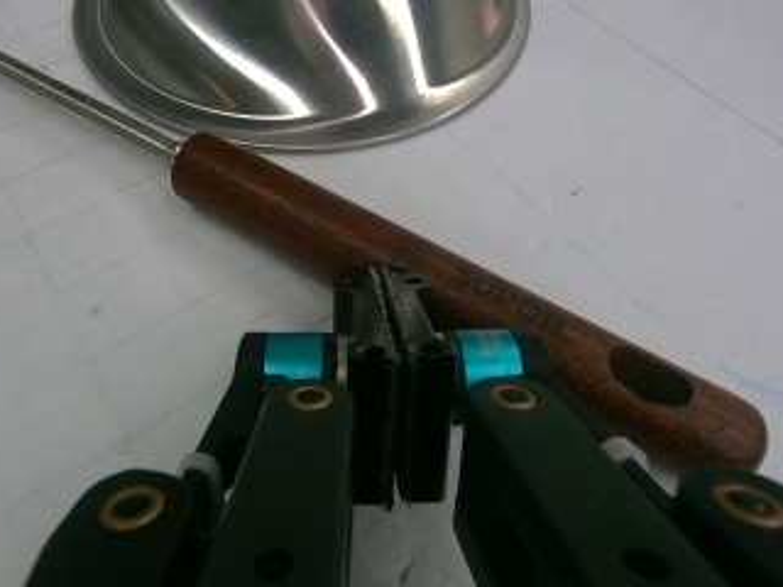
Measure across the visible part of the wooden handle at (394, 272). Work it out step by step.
Physical size ≈ 12.3 cm
Edge pixels: (174, 161), (763, 460)
Size in the image = √((763 − 174)² + (460 − 161)²) = 661 px
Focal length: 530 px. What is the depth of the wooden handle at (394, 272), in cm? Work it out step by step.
Depth = focal length × physical size / size in the image = 530 × 12.3 / 661 = 9.9 cm
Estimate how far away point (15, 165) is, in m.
0.137
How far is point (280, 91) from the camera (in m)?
0.141
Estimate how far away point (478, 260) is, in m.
0.122
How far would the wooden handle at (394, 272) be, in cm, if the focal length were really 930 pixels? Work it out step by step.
Depth = focal length × physical size / size in the image = 930 × 12.3 / 661 = 17.3 cm
